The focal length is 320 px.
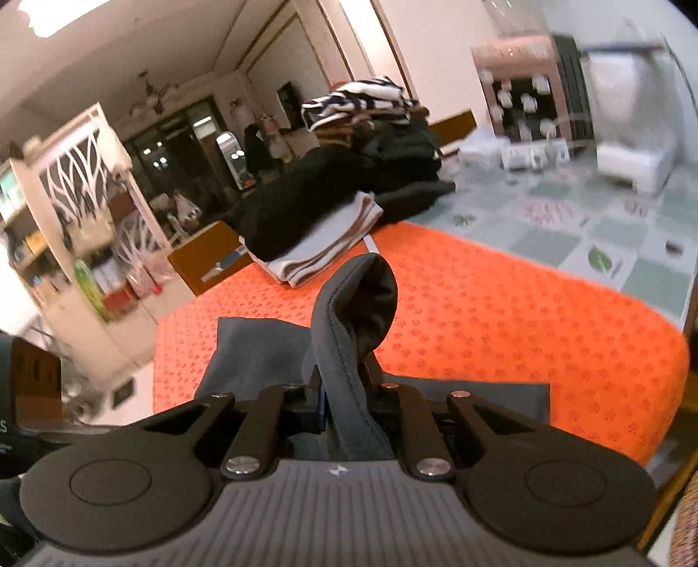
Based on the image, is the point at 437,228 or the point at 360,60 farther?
the point at 360,60

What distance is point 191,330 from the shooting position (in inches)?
23.91

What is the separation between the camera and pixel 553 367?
0.860 ft

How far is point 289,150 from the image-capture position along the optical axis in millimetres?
4603

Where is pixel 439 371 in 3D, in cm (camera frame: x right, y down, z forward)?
(10.4, 8.1, 32.2)

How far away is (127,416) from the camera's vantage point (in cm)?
172.7

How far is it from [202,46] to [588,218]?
4642 millimetres

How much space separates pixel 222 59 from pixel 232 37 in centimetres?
74.4

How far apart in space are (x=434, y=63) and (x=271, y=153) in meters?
4.02

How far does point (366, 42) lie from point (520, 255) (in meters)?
2.85

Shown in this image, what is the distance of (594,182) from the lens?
1.664 ft

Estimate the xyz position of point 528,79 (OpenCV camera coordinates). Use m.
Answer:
(0.491, -0.556, 0.601)

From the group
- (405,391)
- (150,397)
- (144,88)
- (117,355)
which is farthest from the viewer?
(144,88)

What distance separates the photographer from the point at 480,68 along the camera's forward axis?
0.70 metres

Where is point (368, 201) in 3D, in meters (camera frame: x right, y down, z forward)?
(0.056, -0.178, 0.612)

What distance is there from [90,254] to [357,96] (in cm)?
240.9

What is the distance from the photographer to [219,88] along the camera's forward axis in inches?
175.17

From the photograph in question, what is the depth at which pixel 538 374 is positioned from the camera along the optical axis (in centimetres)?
26.5

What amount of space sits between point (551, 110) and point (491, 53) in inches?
8.83

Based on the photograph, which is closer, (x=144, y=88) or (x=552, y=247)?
(x=552, y=247)

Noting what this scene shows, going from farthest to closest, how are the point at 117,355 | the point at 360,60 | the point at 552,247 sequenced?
1. the point at 360,60
2. the point at 117,355
3. the point at 552,247

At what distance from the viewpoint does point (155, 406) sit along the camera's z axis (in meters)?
0.44

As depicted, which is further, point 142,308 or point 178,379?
point 142,308
